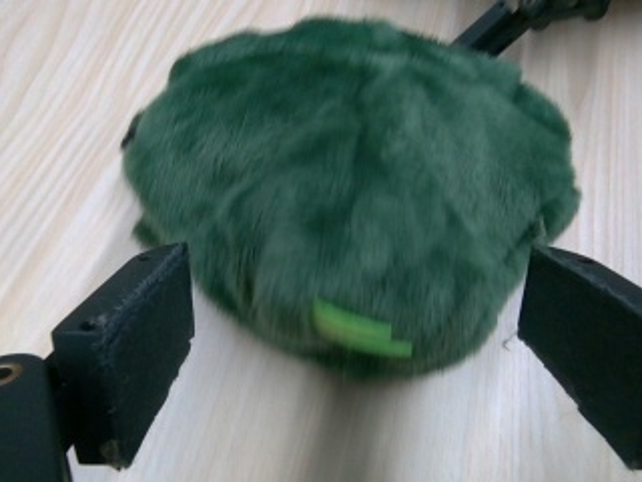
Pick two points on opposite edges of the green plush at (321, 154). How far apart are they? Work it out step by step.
Actual size: about 16.1 cm
Edges: (184, 57), (511, 290)
Apparent size = sqrt((511 - 184)^2 + (290 - 57)^2) = 402 px
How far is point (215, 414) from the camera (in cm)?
15.5
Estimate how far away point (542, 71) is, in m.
0.236
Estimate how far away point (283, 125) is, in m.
0.163
